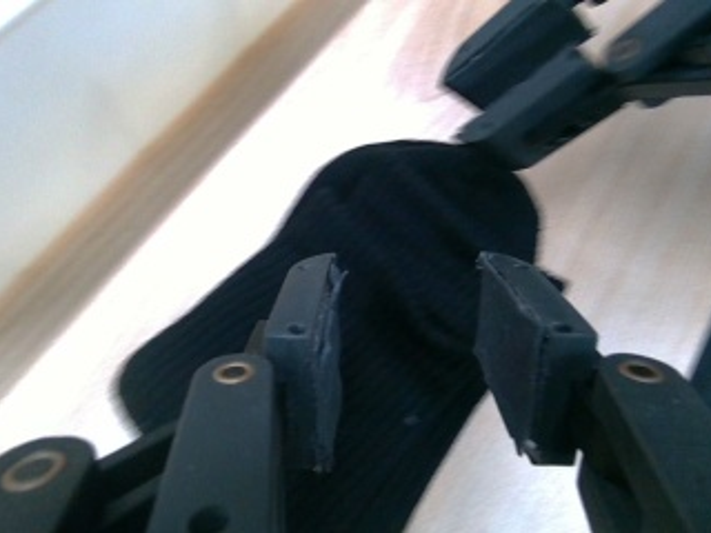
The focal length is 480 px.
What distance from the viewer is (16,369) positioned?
0.155 meters

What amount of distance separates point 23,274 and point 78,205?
0.095ft

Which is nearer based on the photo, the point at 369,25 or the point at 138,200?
the point at 138,200

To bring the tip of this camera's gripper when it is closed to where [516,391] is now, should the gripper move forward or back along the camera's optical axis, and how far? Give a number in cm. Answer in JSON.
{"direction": "back", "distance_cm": 3.2}

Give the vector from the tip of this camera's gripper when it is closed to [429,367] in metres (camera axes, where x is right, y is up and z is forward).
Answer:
(0.012, -0.024, 0.036)

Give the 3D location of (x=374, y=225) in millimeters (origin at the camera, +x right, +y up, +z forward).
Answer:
(6, 14, 165)

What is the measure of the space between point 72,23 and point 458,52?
0.107 metres

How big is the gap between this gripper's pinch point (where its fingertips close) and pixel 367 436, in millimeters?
48

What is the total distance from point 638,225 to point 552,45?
8.4 cm

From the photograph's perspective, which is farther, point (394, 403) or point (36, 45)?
point (394, 403)

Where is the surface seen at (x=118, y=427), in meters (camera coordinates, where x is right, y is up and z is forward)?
(-0.074, -0.051, 0.151)

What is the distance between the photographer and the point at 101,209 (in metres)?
0.172

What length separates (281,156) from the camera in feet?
0.601

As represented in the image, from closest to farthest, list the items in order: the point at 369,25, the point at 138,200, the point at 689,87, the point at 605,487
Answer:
1. the point at 605,487
2. the point at 689,87
3. the point at 138,200
4. the point at 369,25

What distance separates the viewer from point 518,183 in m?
0.176

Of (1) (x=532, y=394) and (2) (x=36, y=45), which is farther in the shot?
(2) (x=36, y=45)

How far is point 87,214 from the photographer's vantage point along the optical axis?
0.170 meters

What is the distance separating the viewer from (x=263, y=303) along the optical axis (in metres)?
0.152

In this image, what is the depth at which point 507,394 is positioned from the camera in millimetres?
85

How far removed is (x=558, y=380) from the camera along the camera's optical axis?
0.072 m

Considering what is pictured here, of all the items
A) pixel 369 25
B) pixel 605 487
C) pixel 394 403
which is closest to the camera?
pixel 605 487

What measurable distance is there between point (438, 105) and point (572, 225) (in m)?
0.070

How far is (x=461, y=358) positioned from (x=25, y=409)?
13.8 cm

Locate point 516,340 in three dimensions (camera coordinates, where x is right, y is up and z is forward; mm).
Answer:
(27, -13, 81)

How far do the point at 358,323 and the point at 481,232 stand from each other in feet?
0.178

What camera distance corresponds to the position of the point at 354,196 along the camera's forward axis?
16.9 cm

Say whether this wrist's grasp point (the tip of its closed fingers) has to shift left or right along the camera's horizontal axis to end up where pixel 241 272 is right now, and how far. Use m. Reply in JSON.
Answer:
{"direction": "left", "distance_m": 0.048}
